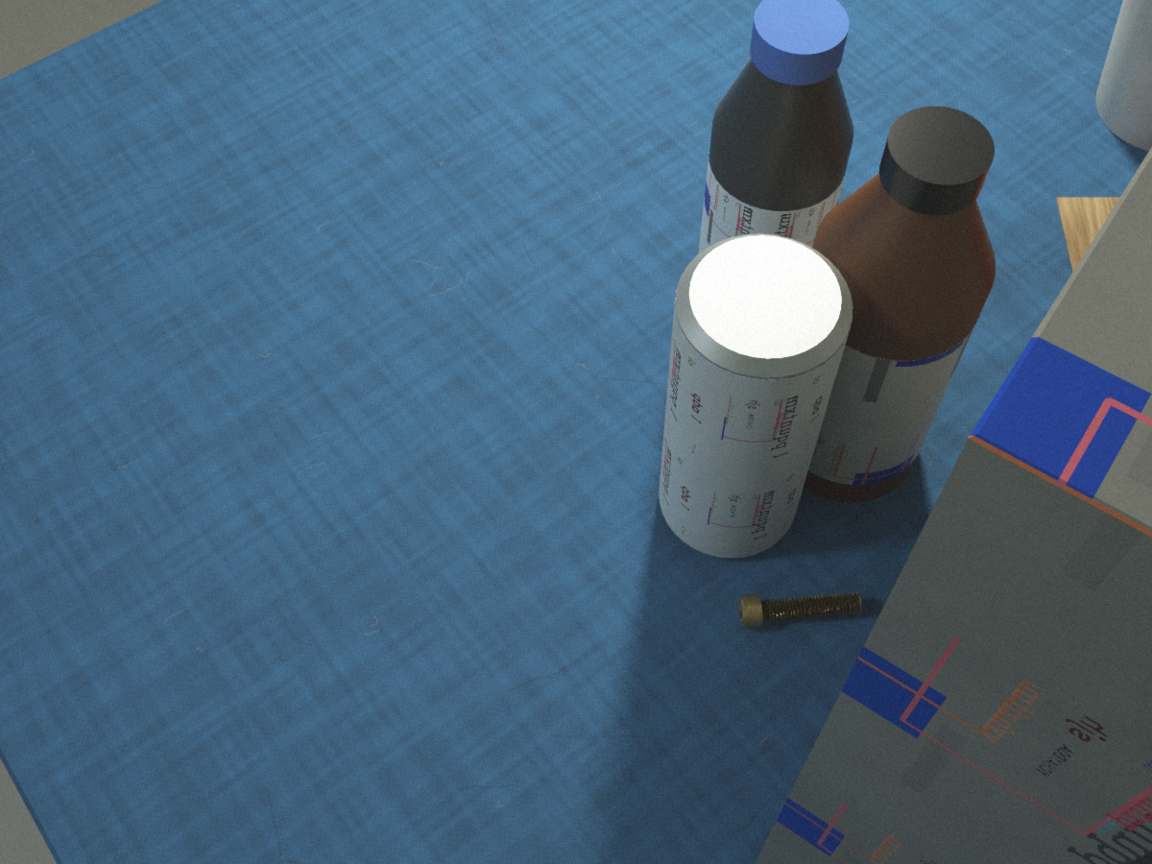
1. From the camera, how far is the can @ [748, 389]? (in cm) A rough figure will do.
around 37 cm
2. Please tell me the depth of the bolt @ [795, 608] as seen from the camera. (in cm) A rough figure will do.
around 46 cm
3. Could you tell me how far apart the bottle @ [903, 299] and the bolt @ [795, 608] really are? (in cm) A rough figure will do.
around 13 cm
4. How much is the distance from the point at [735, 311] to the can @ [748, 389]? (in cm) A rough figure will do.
around 2 cm
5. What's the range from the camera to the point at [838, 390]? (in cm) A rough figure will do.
around 43 cm
